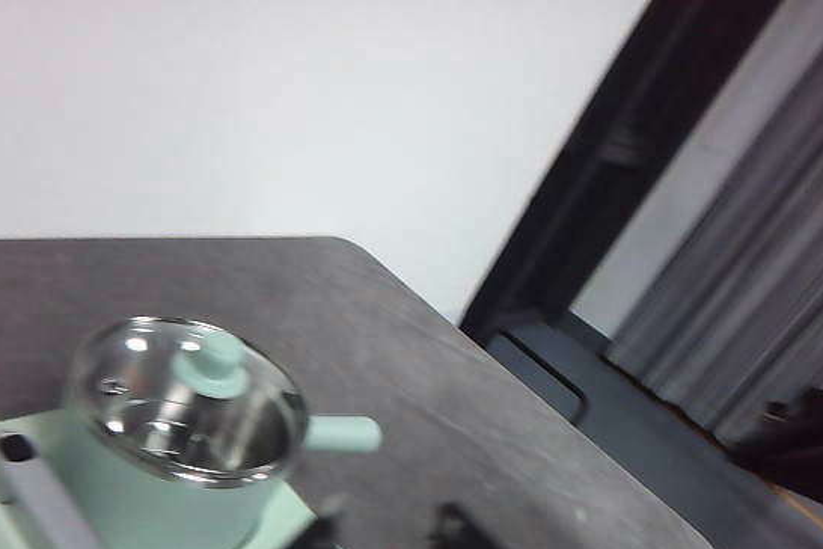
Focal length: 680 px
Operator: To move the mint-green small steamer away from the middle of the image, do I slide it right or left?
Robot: Left
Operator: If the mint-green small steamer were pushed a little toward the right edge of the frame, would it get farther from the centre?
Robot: No
